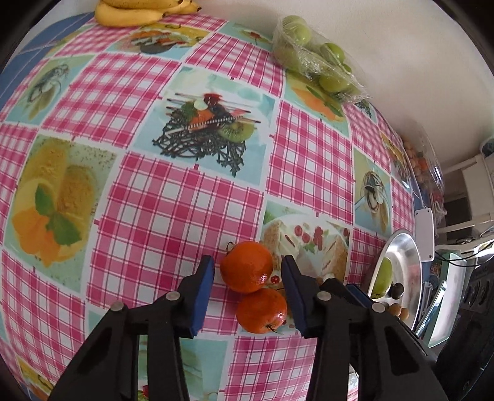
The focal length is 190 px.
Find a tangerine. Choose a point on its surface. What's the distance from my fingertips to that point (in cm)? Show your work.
Where the fingertips would meet: pixel (245, 261), depth ~ 13.1 cm
Tangerine: pixel (246, 267), depth ~ 11.5 cm
Forward = object depth - fingertip depth = 11.5 - 13.1 = -1.6 cm
Right of the fingertips ~ 0.0 cm
Down from the fingertips ~ 0.0 cm
Straight-line distance = sqrt(forward**2 + right**2 + down**2) = sqrt((-1.6)**2 + 0.0**2 + 0.0**2) = 1.6 cm
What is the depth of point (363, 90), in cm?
21.9
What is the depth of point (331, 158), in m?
0.212
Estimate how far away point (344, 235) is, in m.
0.196
